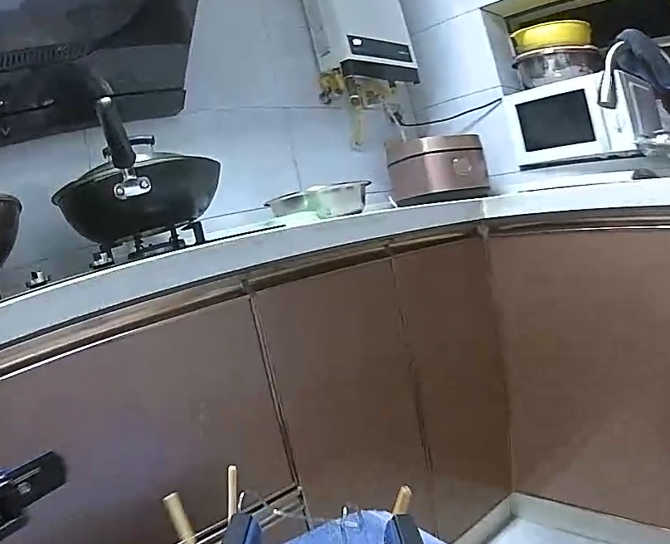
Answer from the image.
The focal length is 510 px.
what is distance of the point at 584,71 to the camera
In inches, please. 54.3 inches
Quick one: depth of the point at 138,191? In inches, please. 31.4 inches
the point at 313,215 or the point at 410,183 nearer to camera The point at 313,215
